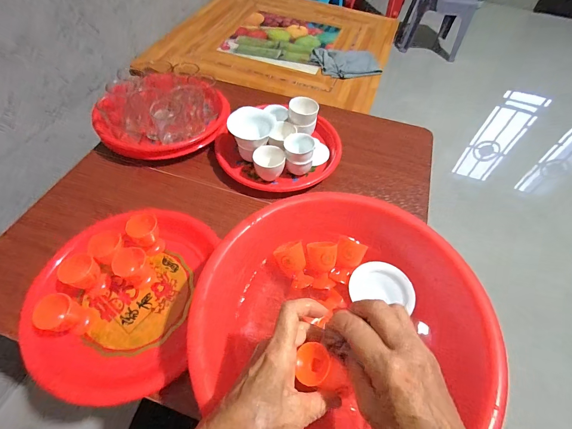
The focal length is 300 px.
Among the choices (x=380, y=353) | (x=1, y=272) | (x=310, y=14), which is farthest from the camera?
(x=310, y=14)

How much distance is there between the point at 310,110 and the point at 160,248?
1.205 feet

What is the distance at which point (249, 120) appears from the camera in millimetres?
538

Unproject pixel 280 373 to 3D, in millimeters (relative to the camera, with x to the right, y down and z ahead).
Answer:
(-4, 123, 229)

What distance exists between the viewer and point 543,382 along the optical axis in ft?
3.656

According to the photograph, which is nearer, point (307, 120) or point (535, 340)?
point (307, 120)

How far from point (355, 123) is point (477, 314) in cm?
48.7

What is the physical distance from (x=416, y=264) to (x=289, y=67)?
70.3 centimetres

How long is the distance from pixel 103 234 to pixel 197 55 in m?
0.702

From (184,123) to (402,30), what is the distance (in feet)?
6.496

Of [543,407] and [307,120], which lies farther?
[543,407]

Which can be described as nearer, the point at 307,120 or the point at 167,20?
the point at 307,120

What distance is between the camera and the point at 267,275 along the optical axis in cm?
42.5

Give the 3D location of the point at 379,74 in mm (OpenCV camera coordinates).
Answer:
(268, -400, 845)

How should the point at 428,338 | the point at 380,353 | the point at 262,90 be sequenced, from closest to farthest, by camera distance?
the point at 380,353 < the point at 428,338 < the point at 262,90

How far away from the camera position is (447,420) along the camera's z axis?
19.8cm

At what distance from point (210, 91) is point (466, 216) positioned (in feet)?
5.322

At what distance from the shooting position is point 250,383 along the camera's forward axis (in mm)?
229

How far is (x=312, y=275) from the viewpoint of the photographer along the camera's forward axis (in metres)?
0.403

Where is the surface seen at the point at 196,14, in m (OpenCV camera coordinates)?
(-0.314, -0.703, 1.038)

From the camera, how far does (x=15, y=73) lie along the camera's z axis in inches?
23.54

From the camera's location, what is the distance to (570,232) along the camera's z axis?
51.90 inches

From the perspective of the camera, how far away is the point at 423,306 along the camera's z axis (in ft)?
1.241
